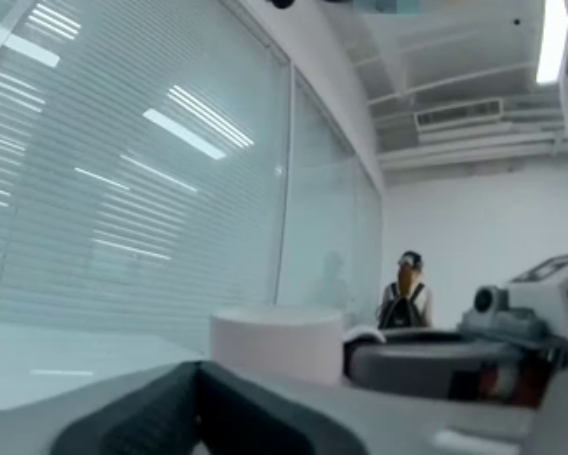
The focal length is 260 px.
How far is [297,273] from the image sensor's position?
136.9 cm

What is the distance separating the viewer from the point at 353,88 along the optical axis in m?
2.736

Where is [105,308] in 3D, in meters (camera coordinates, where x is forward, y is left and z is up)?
(0.480, 0.387, -0.190)

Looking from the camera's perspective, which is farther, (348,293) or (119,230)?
(348,293)

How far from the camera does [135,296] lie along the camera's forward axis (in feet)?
1.822

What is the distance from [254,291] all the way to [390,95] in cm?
326.6

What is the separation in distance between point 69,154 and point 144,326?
0.459 m

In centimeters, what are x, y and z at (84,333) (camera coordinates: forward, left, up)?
(42.4, 40.5, -23.4)

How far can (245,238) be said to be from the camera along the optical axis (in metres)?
0.982

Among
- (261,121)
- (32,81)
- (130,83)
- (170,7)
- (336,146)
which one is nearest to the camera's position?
(32,81)

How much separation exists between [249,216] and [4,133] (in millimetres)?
820

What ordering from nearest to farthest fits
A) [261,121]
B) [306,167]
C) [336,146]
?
1. [261,121]
2. [306,167]
3. [336,146]

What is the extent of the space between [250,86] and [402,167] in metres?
2.946

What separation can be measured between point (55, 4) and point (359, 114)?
2.793m

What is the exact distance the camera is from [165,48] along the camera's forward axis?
0.679 metres

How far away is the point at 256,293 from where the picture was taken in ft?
3.395

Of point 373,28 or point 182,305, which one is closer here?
point 182,305

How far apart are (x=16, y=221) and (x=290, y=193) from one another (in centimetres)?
114.7

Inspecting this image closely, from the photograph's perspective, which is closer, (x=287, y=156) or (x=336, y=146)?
(x=287, y=156)

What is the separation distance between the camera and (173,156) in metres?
0.692

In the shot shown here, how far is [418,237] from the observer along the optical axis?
136.70 inches

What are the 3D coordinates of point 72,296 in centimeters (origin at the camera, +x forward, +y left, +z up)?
(41.1, 42.2, -14.8)

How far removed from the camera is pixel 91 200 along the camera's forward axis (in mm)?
464
